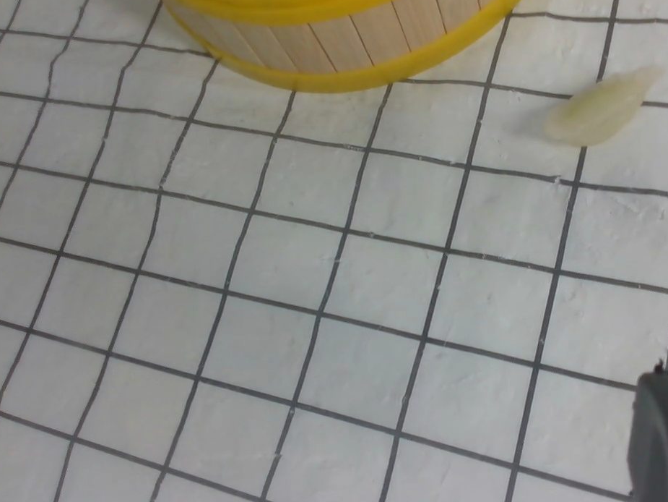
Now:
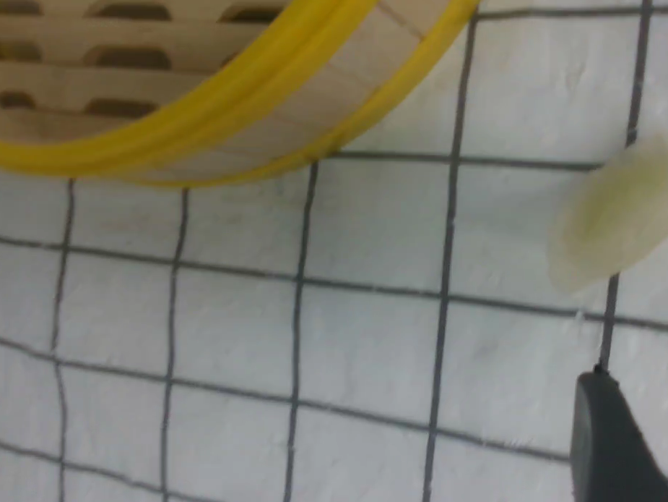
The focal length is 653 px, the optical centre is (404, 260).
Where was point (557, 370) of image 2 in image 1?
[538, 213]
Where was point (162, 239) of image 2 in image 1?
[268, 121]
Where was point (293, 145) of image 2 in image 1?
[394, 47]
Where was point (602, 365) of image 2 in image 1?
[568, 210]
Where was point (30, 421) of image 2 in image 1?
[118, 241]
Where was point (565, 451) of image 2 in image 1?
[537, 264]
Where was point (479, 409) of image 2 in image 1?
[482, 236]
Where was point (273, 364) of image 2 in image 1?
[335, 204]
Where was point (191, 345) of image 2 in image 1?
[274, 189]
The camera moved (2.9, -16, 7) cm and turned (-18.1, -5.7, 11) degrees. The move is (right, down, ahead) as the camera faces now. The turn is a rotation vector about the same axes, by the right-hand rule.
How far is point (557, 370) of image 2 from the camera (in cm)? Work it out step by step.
Match in image 1: (538, 213)
Lens distortion: small
With the camera's turn undone = (538, 213) rotated by (18.1, 5.7, -11) degrees = (588, -45)
Shift in y = -45 - 370 = -415 px
Pixels from centre = -45 - 260 = -305 px
Depth = (focal length * move down - pixels from centre * move ahead) / shift = (653 * (-16) - (-305) * 7) / (-415) = (-10448 - (-2135)) / (-415) = -8313 / (-415) = 20.0 cm
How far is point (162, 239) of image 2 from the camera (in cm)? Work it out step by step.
Match in image 1: (268, 121)
Lens distortion: small
With the camera's turn undone = (268, 121) rotated by (18.1, 5.7, -11) degrees = (275, -85)
Shift in y = -85 - 239 = -324 px
Pixels from centre = -85 - 260 = -345 px
Depth = (focal length * move down - pixels from centre * move ahead) / shift = (653 * (-16) - (-345) * 7) / (-324) = (-10448 - (-2415)) / (-324) = -8033 / (-324) = 24.8 cm
